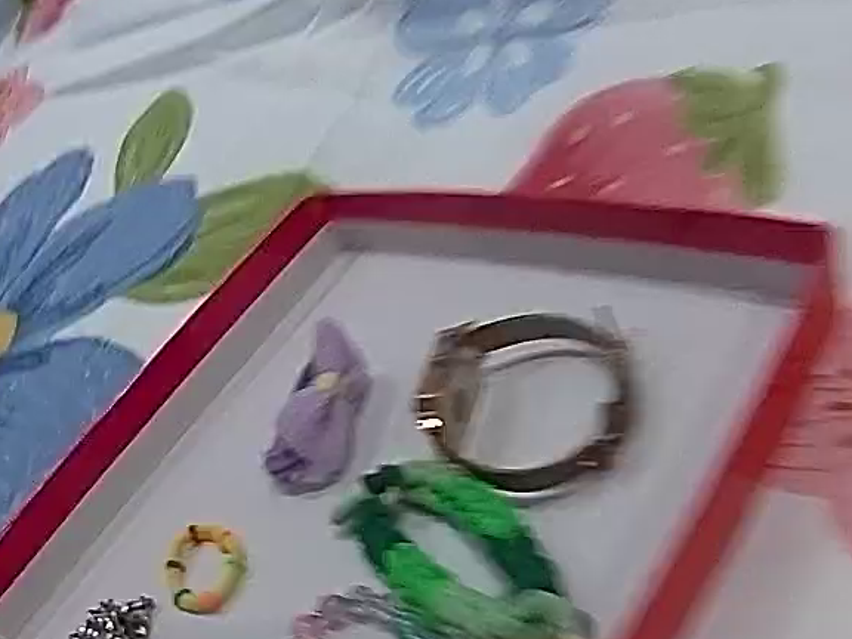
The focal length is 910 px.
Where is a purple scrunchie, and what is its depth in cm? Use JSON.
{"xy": [312, 445], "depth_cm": 27.5}
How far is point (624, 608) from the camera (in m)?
0.201
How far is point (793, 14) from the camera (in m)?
0.279
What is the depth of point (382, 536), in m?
0.241
